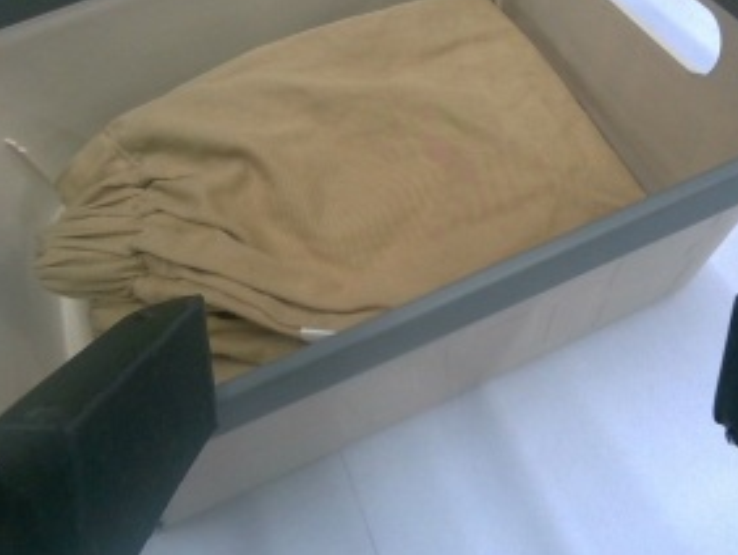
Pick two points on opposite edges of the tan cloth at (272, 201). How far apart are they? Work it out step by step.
True size ≈ 20.7 cm
Opposite edges: (67, 292), (555, 76)
Size in pixels = √((555 − 67)² + (292 − 76)²) = 534 px
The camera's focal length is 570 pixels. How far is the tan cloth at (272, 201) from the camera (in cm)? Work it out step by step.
Depth = focal length × true size / size in pixels = 570 × 20.7 / 534 = 22.1 cm
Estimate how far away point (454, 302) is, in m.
0.125
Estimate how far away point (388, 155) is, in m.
0.222
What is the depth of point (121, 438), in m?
0.067
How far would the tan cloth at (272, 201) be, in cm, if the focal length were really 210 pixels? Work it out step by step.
Depth = focal length × true size / size in pixels = 210 × 20.7 / 534 = 8.1 cm
